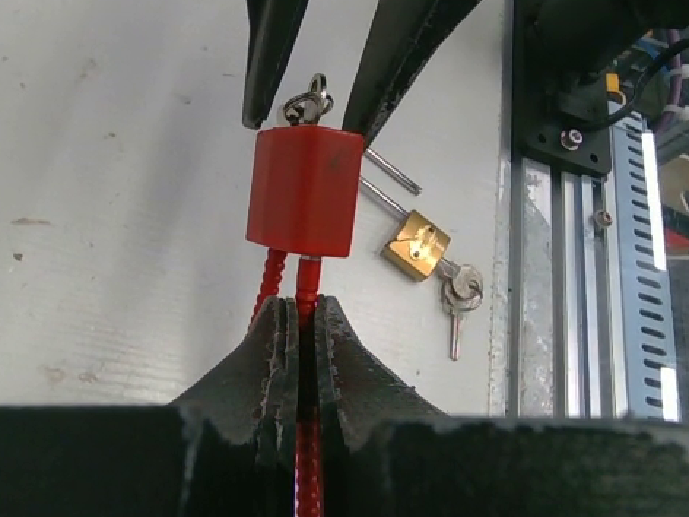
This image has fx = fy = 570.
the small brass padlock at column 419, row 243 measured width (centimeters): 2.6
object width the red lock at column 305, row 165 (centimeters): 2.6
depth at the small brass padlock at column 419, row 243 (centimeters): 29.6
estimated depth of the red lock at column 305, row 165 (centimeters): 13.4
